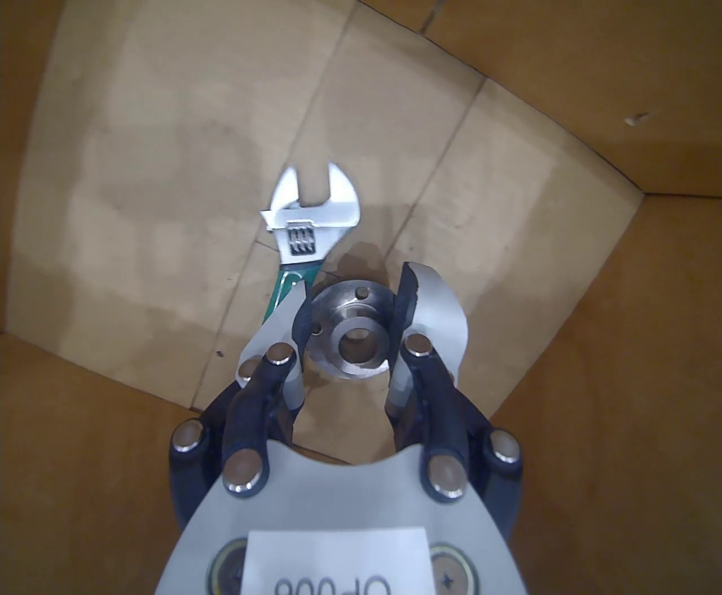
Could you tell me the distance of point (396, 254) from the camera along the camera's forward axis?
0.14 metres

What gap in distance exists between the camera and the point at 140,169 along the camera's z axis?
0.379 ft

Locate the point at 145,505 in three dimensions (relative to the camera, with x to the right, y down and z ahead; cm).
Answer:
(-8.8, 9.5, 10.6)

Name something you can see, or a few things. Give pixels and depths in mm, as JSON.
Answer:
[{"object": "cardboard box", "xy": [168, 168], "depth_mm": 116}, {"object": "adjustable wrench", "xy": [311, 218], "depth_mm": 124}, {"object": "round metal flange", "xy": [350, 328], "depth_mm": 123}]

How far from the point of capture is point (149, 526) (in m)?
0.10

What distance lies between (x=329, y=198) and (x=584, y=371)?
155 mm

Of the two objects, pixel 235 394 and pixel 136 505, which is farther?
pixel 136 505

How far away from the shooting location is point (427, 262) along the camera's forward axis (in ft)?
0.45

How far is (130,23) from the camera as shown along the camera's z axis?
9.7cm

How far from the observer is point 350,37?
0.343ft

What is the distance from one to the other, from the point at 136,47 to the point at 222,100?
0.132 feet

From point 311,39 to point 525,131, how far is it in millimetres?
103

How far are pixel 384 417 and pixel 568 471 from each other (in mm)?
97

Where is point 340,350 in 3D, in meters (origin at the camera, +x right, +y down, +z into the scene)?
(-0.005, 0.031, 0.128)

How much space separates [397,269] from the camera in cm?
13.7

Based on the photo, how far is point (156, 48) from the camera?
10.1 centimetres

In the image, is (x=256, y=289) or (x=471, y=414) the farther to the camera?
(x=256, y=289)
